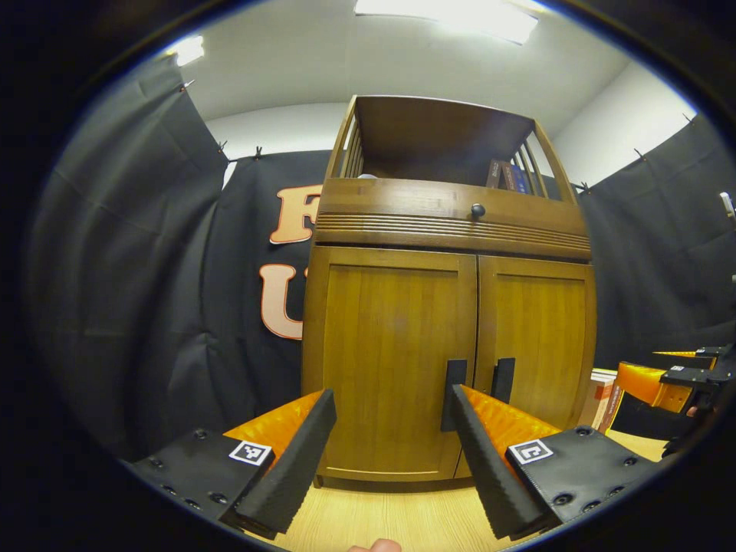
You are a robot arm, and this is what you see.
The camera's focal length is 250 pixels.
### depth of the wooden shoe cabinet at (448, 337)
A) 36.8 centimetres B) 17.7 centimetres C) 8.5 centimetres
A)

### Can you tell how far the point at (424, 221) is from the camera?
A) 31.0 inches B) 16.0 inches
B)

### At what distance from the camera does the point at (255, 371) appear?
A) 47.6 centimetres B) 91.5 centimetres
B)

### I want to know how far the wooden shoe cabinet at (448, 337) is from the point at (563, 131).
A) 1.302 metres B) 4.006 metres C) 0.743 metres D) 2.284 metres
D)

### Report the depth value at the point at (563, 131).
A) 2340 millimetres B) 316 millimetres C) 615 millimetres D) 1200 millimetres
D)

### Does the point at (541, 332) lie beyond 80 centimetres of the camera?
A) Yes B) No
B)

